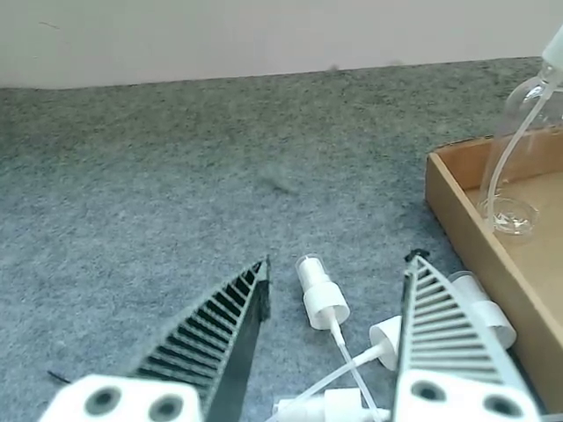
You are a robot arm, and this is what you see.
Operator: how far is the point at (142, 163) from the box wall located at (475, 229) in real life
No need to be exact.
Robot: 28 centimetres
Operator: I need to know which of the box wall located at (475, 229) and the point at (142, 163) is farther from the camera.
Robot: The point at (142, 163)
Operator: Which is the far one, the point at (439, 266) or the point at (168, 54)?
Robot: The point at (168, 54)
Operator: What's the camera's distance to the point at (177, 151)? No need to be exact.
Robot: 37 centimetres
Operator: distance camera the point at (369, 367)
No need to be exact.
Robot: 21 centimetres
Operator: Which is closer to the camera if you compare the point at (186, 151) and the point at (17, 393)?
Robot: The point at (17, 393)
